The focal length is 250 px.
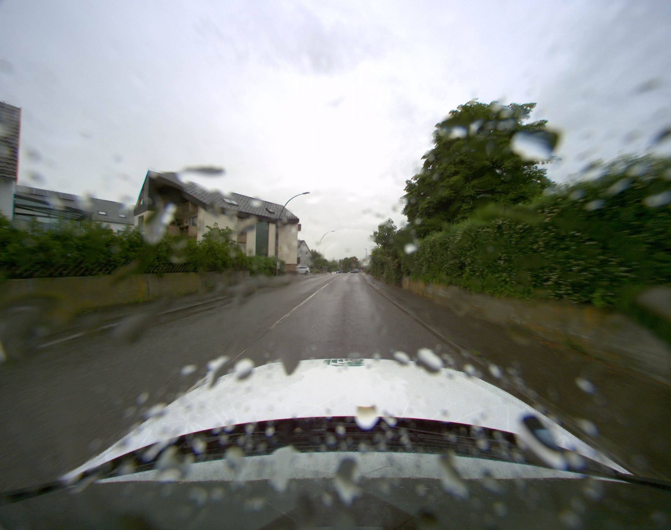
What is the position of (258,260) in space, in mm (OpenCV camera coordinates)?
(-9293, -333, 28682)

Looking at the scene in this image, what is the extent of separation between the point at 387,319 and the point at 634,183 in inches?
206

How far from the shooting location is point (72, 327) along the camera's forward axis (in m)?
6.03

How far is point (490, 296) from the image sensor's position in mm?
6587

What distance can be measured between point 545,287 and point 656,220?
2057 millimetres

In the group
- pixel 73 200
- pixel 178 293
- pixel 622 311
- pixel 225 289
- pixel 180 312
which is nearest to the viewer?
pixel 622 311

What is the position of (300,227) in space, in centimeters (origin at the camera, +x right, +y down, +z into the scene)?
(-634, -572, 4055)

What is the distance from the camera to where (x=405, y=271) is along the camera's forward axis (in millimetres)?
14941

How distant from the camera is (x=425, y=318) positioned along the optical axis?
681 cm

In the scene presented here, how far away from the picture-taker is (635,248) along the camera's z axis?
3.20 meters

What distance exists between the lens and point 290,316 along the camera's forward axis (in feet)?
25.7

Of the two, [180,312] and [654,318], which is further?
[180,312]

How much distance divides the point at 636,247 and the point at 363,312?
20.0 ft

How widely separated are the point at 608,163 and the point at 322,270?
64.8m

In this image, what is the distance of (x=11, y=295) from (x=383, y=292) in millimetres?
12835

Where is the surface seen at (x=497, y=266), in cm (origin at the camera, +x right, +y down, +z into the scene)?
(381, 7, 610)

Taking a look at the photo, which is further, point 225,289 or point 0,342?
point 225,289

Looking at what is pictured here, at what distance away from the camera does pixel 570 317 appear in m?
4.25

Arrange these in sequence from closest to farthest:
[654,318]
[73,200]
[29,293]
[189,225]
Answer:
[654,318] → [29,293] → [189,225] → [73,200]

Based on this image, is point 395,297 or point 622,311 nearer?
point 622,311

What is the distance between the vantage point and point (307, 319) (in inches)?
289

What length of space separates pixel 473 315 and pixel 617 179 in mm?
4496

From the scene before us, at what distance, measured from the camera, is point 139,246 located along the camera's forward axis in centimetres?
977
